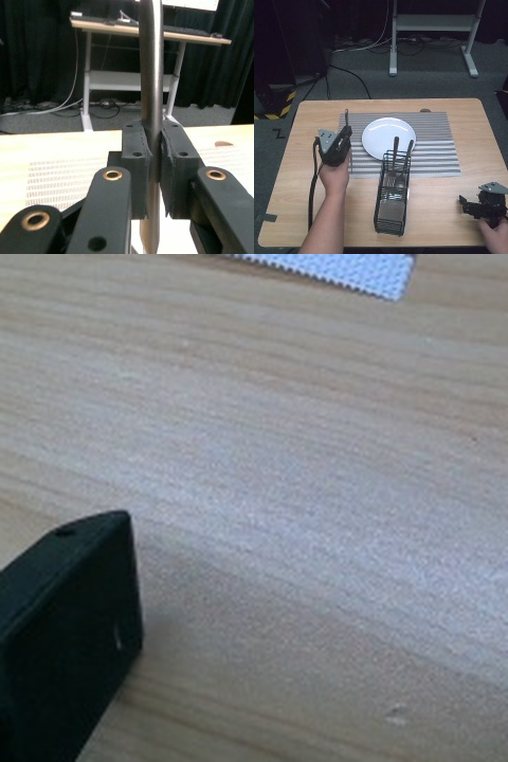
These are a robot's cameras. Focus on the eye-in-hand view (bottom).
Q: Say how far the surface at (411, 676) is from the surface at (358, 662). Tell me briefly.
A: 0.4 inches
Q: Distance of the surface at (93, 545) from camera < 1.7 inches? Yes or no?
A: no
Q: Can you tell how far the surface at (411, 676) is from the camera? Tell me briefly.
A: Close to 3.9 inches.
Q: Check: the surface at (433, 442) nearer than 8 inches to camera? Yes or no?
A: yes
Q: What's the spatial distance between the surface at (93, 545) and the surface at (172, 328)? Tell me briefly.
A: Straight line: 3.0 inches.
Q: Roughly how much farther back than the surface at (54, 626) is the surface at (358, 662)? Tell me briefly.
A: By about 1.2 inches.
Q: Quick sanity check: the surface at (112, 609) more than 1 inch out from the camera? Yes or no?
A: yes
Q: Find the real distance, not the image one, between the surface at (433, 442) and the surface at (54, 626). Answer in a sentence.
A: They're about 3.1 inches apart.
